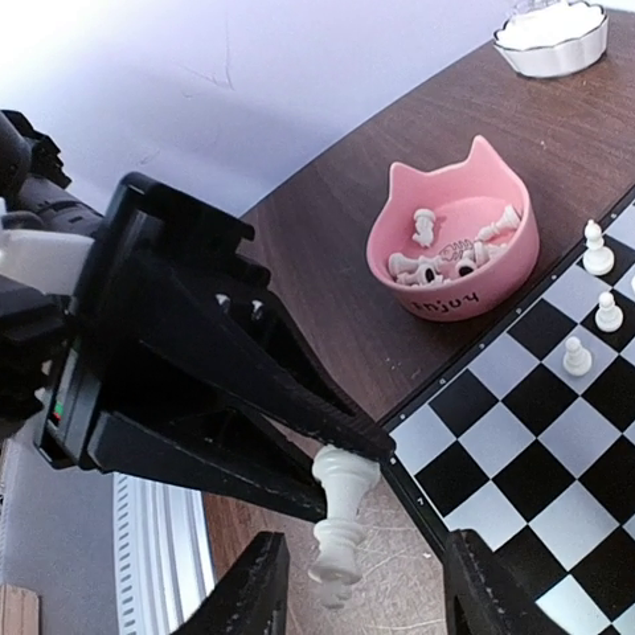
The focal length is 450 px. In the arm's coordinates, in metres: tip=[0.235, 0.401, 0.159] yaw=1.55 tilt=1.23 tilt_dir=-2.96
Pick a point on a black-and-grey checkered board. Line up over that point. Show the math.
Black-and-grey checkered board: pixel (618, 486)
Spot straight below the gripper: (505, 596)
Offset right in the image ≈ 0.062 m
Offset up in the image ≈ 0.037 m
Image right, in the arm's axes = (cos(yaw), sin(yaw)) = (cos(1.55), sin(1.55)) = (0.021, 1.000)
Image up, in the arm's axes = (-sin(yaw), cos(yaw)) = (-1.000, 0.021)
Move = offset right * image right + offset up * image up = 0.062 * (0.021, 1.000) + 0.037 * (-1.000, 0.021) = (-0.036, 0.063) m
Target = tip + move = (0.235, 0.401) + (-0.036, 0.063) = (0.199, 0.464) m
Length of the move = sqrt((-0.036)^2 + 0.063^2) = 0.073 m
Lined up already (within 0.02 m)? 0.073 >= 0.02, so no
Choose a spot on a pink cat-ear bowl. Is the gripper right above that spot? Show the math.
Pink cat-ear bowl: pixel (467, 192)
Spot straight below the gripper: (505, 596)
Offset right in the image ≈ 0.035 m (as if seen from straight overhead; perspective puts the point's pixel left of the landing spot)
Offset up in the image ≈ 0.291 m
Image right, in the arm's axes = (cos(yaw), sin(yaw)) = (cos(1.55), sin(1.55)) = (0.021, 1.000)
Image up, in the arm's axes = (-sin(yaw), cos(yaw)) = (-1.000, 0.021)
Move = offset right * image right + offset up * image up = 0.035 * (0.021, 1.000) + 0.291 * (-1.000, 0.021) = (-0.290, 0.041) m
Target = tip + move = (0.235, 0.401) + (-0.290, 0.041) = (-0.055, 0.442) m
Length of the move = sqrt((-0.290)^2 + 0.041^2) = 0.293 m
Lined up (within 0.02 m)? 0.293 >= 0.02, so no
